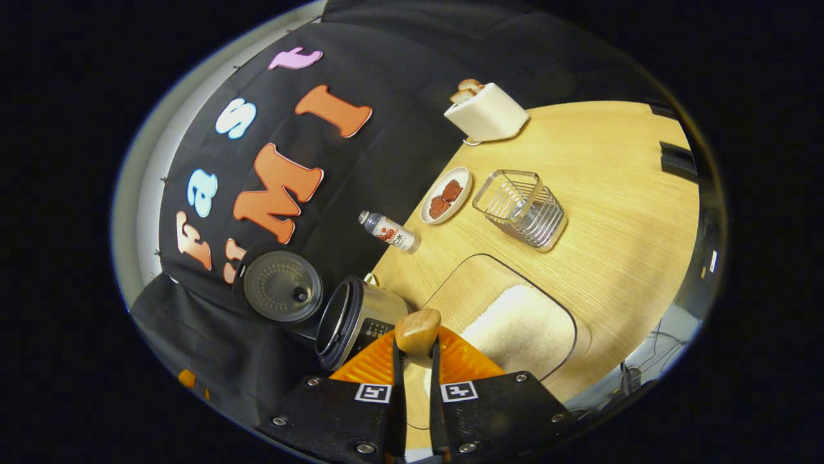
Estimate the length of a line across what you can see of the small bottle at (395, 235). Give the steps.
Physical size ≈ 19.2 cm
Edges: (360, 214), (417, 248)
Size in the image = √((417 − 360)² + (248 − 214)²) = 66 px
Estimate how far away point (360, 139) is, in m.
0.668
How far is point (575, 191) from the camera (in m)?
0.231
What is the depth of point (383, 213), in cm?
80.2
